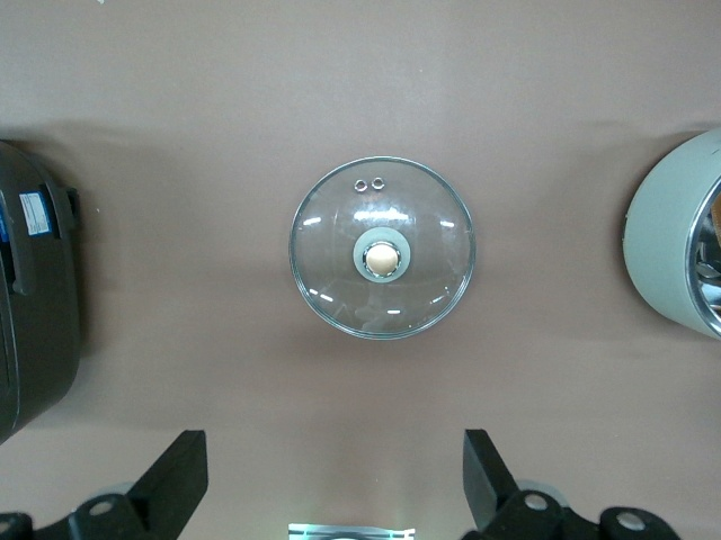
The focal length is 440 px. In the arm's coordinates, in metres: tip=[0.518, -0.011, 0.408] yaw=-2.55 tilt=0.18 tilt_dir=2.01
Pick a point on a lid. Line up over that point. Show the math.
Lid: at (384, 241)
Spot straight below the gripper: (363, 245)
Gap right in the image ~ 0.026 m
Gap up in the image ~ 0.004 m
Image right, in the arm's axes = (cos(yaw), sin(yaw)) = (cos(-2.55), sin(-2.55)) = (-0.830, -0.558)
Image up, in the arm's axes = (-sin(yaw), cos(yaw)) = (0.558, -0.830)
Move = gap right * image right + gap up * image up = 0.026 * (-0.830, -0.558) + 0.004 * (0.558, -0.830) = (-0.019, -0.018) m
Goal = tip + move = (0.518, -0.011) + (-0.019, -0.018) = (0.499, -0.029) m
Length of the move = sqrt((-0.019)**2 + (-0.018)**2) = 0.026 m
Lined up before the move (within 0.02 m)? 0.026 >= 0.02, so no
